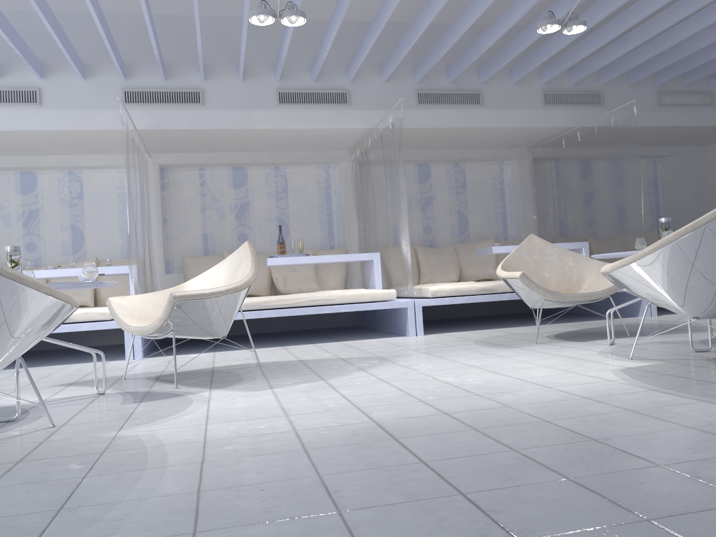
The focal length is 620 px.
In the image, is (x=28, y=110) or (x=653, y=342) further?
(x=28, y=110)

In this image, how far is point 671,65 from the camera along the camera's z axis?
6624 millimetres

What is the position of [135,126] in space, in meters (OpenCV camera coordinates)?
(-1.95, -1.25, 5.44)

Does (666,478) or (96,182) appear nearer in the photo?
(666,478)

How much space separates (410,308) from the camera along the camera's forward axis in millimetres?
5096

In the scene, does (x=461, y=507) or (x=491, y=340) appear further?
(x=491, y=340)

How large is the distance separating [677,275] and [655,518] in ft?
5.75

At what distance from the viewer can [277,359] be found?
4.07 meters

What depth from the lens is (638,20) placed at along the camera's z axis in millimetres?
5046

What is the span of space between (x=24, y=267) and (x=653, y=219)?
7612mm

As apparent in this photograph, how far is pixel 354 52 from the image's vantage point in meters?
6.14

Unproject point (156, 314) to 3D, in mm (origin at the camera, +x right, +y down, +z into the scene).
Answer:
(-1175, 268, 3625)

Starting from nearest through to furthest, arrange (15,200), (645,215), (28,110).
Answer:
(28,110), (15,200), (645,215)

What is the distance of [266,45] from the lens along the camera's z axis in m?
5.96

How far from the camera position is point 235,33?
590 cm

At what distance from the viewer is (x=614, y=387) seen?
2.35 metres

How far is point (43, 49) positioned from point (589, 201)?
17.8 ft

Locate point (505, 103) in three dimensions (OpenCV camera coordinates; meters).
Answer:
(1.54, -1.73, 6.47)

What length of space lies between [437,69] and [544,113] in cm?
125

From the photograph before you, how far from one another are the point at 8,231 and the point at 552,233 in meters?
5.92

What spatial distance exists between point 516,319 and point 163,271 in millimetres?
3735

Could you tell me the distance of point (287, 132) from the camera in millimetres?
6113

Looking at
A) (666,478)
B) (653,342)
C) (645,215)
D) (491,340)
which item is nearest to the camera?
(666,478)
